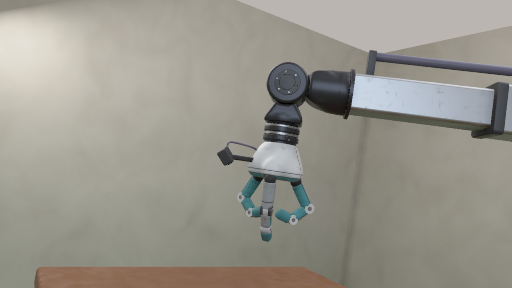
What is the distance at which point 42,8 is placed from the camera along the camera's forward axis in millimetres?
2547

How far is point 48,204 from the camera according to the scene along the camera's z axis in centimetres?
259.7

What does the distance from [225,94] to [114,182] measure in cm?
110.7

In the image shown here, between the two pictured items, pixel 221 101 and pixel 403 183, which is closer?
pixel 221 101

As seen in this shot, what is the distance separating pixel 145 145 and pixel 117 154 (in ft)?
0.686

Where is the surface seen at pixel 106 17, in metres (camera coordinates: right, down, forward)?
(-1.044, -0.883, 2.749)

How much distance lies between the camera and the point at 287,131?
63.3 cm

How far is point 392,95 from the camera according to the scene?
24.21 inches

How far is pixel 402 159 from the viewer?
3.611 metres

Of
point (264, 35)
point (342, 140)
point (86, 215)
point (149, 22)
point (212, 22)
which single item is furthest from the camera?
point (342, 140)

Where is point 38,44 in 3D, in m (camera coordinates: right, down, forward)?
(-1.404, -0.642, 2.541)

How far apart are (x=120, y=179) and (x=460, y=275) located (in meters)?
2.641

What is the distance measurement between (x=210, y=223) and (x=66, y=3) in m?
1.906

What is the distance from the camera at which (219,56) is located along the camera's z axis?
3.202m

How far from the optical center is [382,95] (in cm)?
61.7

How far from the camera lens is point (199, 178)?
314.2 cm

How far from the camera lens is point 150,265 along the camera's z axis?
2958 millimetres

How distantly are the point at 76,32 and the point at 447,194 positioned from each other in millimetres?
3040

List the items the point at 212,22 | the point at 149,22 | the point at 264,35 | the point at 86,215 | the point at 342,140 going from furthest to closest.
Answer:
1. the point at 342,140
2. the point at 264,35
3. the point at 212,22
4. the point at 149,22
5. the point at 86,215

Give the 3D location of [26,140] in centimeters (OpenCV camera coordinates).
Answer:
(-147.0, -2.2, 252.2)

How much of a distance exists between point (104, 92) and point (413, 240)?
2.762 metres

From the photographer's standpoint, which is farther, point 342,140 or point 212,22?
point 342,140

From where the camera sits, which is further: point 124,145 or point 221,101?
point 221,101
